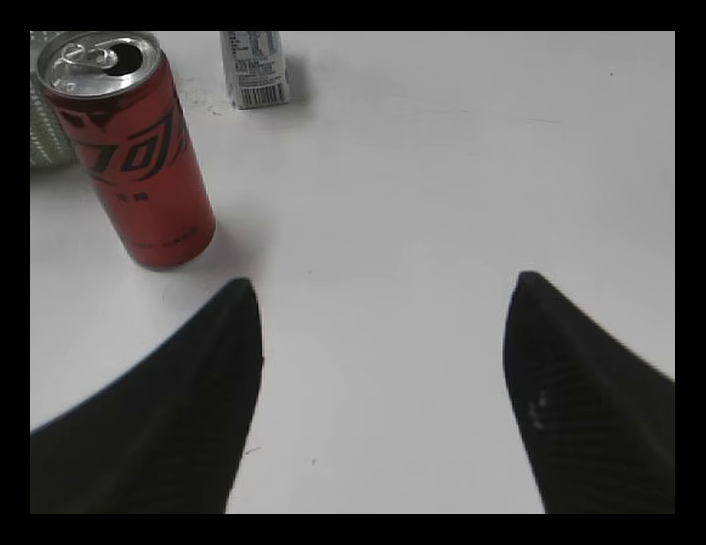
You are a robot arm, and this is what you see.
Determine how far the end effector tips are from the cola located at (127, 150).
21.3 cm
